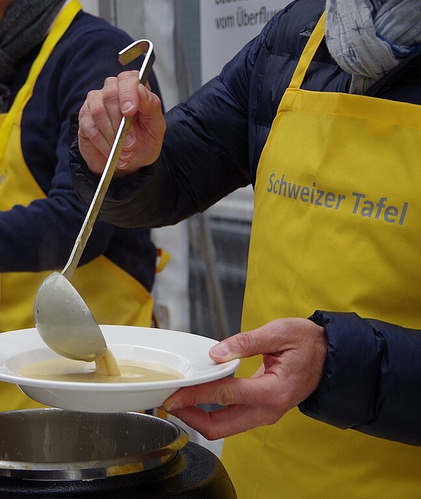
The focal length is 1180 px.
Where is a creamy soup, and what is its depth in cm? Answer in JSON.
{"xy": [101, 371], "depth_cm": 107.8}
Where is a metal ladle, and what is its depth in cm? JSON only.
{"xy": [56, 288], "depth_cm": 107.0}
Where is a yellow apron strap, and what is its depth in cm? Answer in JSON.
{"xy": [308, 53], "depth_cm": 129.3}
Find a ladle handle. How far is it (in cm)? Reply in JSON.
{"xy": [111, 158], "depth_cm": 115.9}
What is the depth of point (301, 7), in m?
1.362
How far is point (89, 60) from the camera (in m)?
1.634
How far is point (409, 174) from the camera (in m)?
1.172
